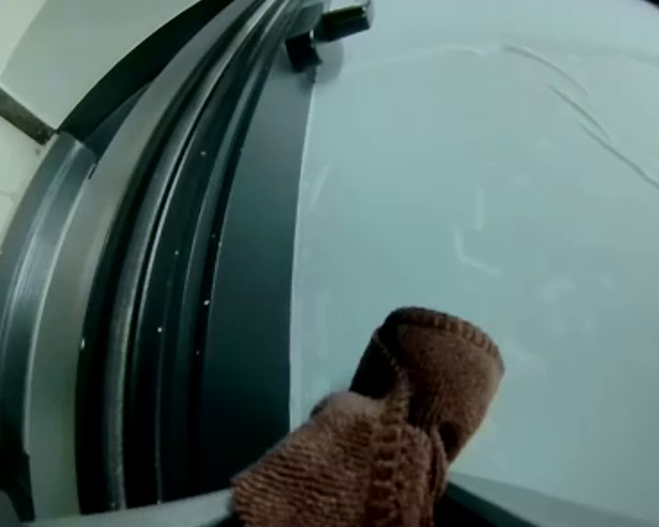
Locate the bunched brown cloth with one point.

x=382, y=447

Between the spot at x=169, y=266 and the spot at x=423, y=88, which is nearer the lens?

the spot at x=169, y=266

